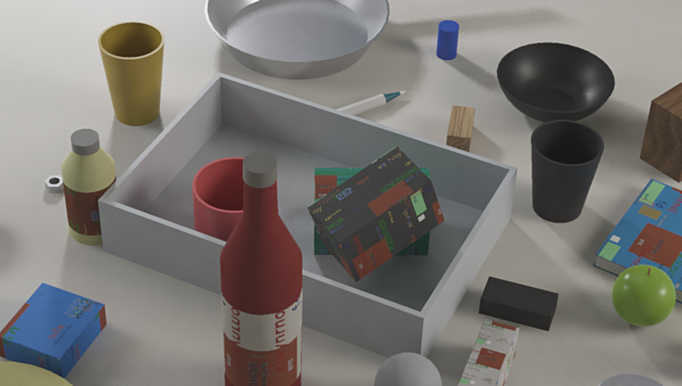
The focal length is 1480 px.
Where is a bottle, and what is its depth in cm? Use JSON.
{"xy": [86, 185], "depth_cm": 158.2}
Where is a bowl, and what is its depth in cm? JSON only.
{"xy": [555, 81], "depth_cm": 187.9}
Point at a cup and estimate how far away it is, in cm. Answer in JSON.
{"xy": [133, 70], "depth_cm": 173.4}
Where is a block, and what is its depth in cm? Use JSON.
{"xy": [518, 303], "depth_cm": 155.6}
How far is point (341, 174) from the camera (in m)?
1.62
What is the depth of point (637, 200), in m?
1.69
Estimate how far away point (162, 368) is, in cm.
150.6
